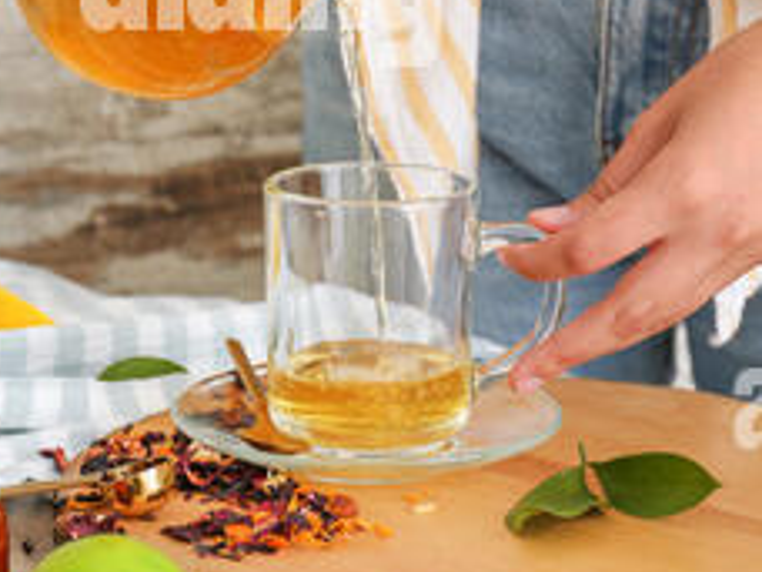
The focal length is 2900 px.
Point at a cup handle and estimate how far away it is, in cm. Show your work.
Pixel: (546, 299)
Endpoints: (506, 376), (516, 225)
Size in the image = sqrt((516 - 506)^2 + (376 - 225)^2) = 151 px
Actual size ≈ 5.8 cm
Depth = focal length * actual size / size in the image = 2900 * 5.8 / 151 = 111.4 cm
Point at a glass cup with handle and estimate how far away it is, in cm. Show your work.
Pixel: (379, 306)
Endpoints: (375, 165), (382, 456)
Size in the image = sqrt((382 - 375)^2 + (456 - 165)^2) = 291 px
Actual size ≈ 10.7 cm
Depth = focal length * actual size / size in the image = 2900 * 10.7 / 291 = 106.6 cm
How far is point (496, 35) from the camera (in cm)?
129.3
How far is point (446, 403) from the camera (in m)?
1.076
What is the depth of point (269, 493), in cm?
105.7
